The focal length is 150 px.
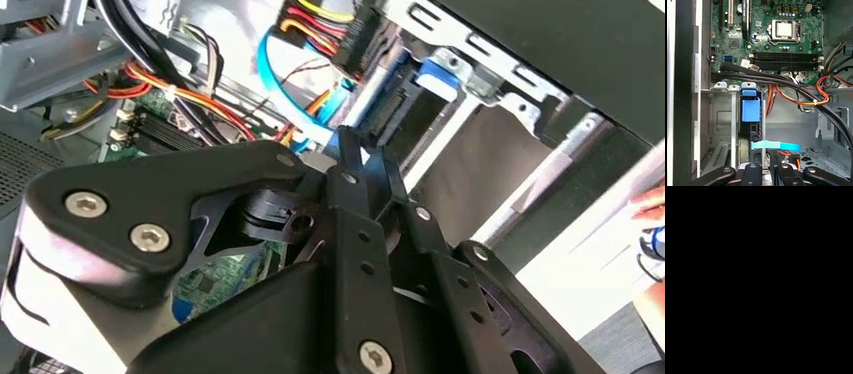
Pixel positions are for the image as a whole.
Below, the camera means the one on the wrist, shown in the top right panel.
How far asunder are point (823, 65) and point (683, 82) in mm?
291

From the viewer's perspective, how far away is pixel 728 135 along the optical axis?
13.13 inches

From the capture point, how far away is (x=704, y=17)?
0.282 metres

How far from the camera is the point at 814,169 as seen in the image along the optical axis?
106 mm

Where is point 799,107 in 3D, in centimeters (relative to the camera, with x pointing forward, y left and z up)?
(29.8, -7.6, -2.7)

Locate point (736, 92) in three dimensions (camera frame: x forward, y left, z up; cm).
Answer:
(19.0, 2.9, 0.0)

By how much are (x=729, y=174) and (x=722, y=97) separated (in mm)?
251

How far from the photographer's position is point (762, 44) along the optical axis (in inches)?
13.22

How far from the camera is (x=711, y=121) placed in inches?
13.00

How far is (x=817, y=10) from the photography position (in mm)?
350

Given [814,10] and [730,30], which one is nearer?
[730,30]

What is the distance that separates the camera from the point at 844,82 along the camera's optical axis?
0.306m

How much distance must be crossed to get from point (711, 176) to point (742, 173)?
0.021 meters

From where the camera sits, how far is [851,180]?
21.5 cm

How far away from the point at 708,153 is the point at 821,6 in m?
0.400

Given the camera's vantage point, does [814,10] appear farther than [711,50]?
Yes

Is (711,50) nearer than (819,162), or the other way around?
(819,162)
